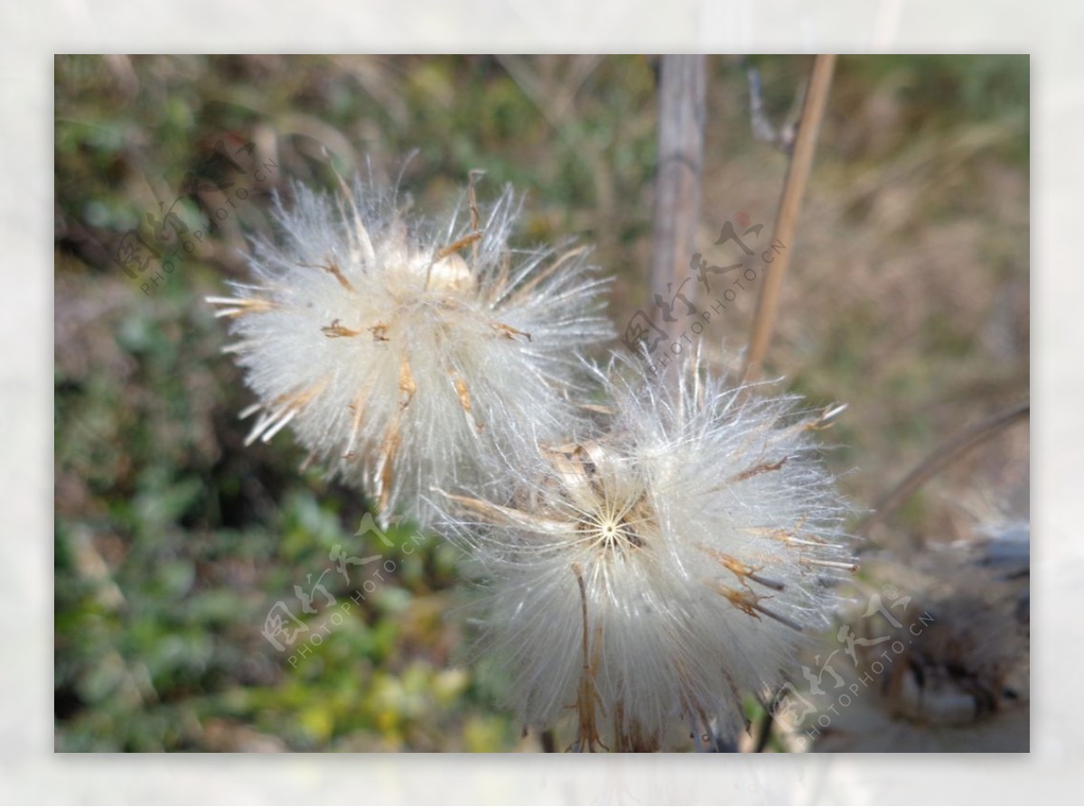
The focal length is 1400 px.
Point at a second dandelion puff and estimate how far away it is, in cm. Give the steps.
Pixel: (659, 562)
Edges: (513, 695), (835, 412)
Size in pixels = √((835 − 513)² + (695 − 412)²) = 429 px
Actual size ≈ 3.0 cm
Depth = focal length × actual size / size in pixels = 1400 × 3.0 / 429 = 9.8 cm
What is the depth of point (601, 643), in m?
0.10
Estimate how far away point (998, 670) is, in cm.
12.0
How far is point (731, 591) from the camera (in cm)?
9.5
